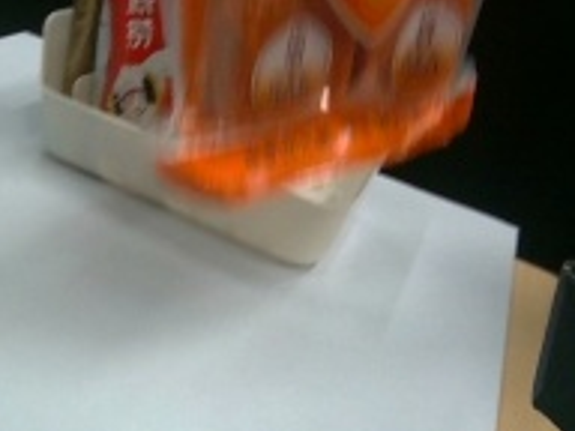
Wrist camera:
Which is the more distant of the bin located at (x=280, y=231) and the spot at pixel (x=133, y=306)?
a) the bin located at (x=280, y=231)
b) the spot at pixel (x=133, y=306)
a) the bin located at (x=280, y=231)
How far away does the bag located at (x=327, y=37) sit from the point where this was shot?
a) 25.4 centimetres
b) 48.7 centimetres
a) 25.4 centimetres
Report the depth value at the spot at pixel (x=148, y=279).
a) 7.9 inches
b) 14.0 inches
b) 14.0 inches
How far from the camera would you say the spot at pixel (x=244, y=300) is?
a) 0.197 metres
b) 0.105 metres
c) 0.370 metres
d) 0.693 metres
c) 0.370 metres
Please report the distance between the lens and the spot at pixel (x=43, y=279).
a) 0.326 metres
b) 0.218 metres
a) 0.326 metres
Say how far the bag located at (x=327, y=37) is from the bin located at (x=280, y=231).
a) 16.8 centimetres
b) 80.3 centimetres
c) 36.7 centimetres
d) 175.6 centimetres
a) 16.8 centimetres
